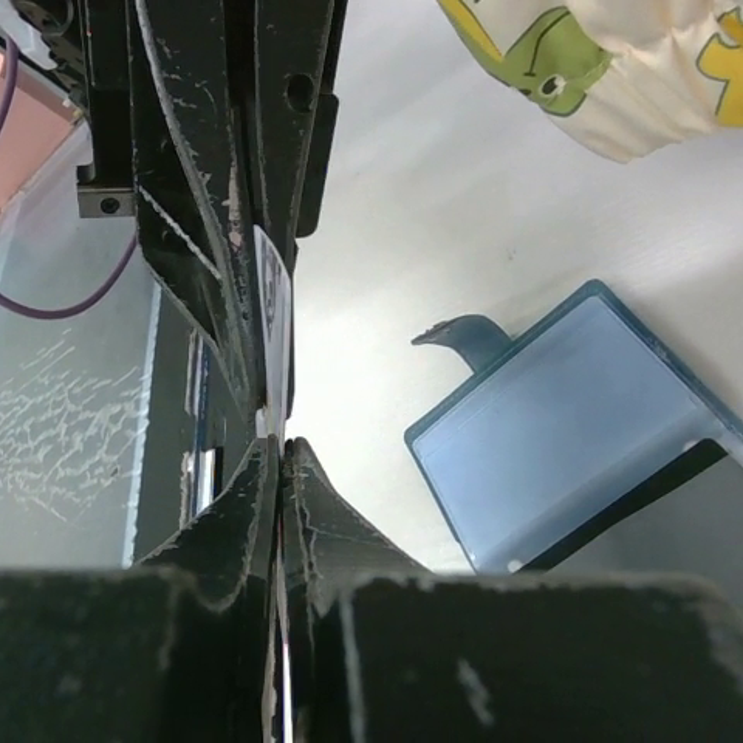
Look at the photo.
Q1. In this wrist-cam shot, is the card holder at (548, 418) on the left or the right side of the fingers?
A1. right

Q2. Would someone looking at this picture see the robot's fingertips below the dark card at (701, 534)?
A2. no

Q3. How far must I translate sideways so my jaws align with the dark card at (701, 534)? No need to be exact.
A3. right by 0.12 metres

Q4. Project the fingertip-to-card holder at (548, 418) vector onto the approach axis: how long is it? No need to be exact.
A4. 0.06 metres

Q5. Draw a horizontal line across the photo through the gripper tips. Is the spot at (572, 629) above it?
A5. no

